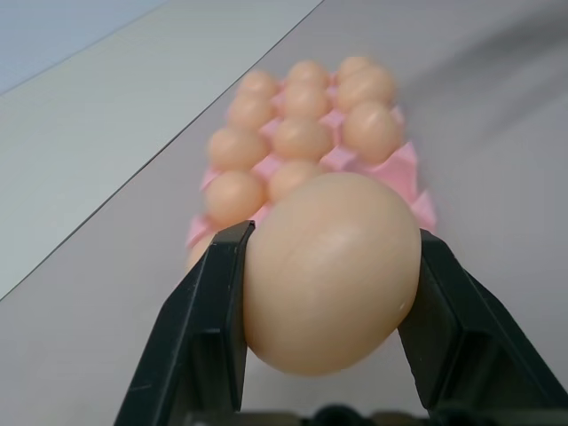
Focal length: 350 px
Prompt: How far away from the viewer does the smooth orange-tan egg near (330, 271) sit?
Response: 0.066 m.

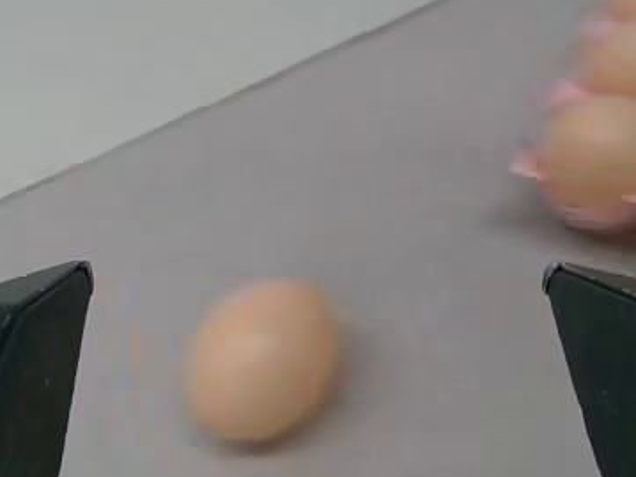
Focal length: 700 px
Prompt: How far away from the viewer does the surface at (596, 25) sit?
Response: 0.268 m.

